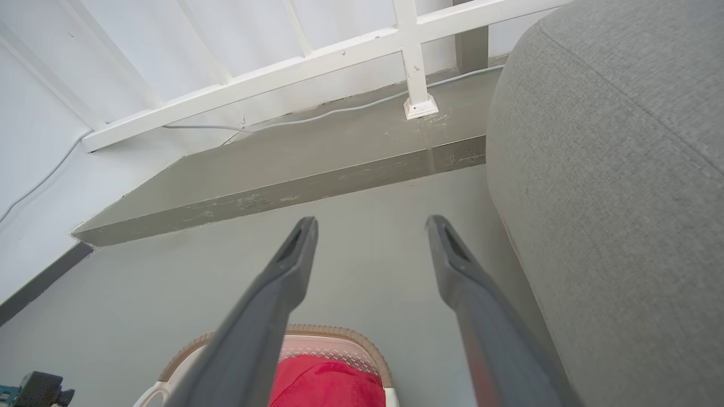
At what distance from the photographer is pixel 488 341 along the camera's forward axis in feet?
0.211

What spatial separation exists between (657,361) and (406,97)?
2.217 feet

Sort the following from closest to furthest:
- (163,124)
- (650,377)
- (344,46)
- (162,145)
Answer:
1. (650,377)
2. (344,46)
3. (163,124)
4. (162,145)

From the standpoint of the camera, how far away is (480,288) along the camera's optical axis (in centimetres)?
7.5

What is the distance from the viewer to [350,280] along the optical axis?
487mm

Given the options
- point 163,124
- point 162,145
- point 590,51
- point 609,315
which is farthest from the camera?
point 162,145

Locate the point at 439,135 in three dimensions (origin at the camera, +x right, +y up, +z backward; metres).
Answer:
(0.161, 0.138, -0.566)

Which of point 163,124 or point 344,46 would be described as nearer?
point 344,46

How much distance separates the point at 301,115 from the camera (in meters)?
0.829

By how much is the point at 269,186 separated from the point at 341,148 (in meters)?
0.186

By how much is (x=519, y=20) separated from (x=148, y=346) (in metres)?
1.098

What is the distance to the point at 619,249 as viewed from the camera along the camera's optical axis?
15.2cm

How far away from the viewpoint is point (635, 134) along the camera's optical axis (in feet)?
0.490

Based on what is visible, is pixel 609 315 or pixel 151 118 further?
pixel 151 118

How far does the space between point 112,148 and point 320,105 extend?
59.3 cm

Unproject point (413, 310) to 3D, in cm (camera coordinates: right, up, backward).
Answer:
(8.0, -16.5, -42.2)

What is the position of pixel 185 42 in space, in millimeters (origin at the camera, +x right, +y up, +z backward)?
(-487, 445, -748)

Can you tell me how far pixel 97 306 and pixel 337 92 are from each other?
83.4 centimetres

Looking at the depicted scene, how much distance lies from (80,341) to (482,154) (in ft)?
3.144

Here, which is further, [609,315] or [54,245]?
[54,245]

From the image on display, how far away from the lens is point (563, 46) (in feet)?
0.704

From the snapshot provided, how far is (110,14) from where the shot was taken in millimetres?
677

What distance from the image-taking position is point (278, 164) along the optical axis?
675 mm
